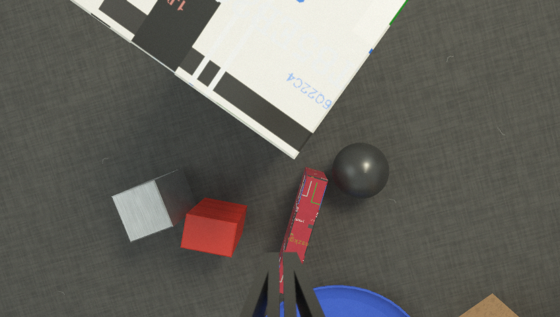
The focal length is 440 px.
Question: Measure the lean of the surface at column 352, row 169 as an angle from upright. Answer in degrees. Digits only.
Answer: 66

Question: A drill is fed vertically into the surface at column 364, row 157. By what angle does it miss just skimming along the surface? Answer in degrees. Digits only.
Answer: 56

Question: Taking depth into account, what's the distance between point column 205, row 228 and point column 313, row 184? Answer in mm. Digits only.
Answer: 74

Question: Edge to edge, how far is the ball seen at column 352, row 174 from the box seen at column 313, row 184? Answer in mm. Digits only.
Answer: 5

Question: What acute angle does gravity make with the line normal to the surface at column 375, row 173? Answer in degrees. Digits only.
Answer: 22

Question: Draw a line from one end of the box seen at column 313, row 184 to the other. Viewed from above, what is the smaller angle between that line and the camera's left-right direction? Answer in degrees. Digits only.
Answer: 74

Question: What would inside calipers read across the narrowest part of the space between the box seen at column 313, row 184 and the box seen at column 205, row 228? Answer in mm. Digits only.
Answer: 32

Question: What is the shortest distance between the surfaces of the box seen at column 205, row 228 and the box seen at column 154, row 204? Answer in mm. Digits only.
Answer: 5

